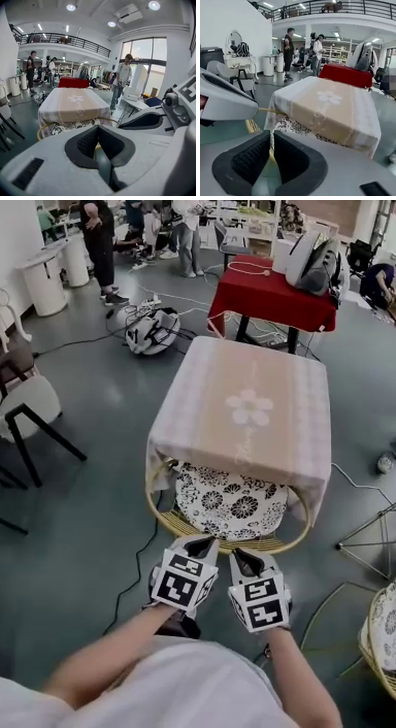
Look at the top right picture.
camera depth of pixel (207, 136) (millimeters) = 715
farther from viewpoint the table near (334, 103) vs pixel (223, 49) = pixel (223, 49)
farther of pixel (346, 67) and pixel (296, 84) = pixel (346, 67)
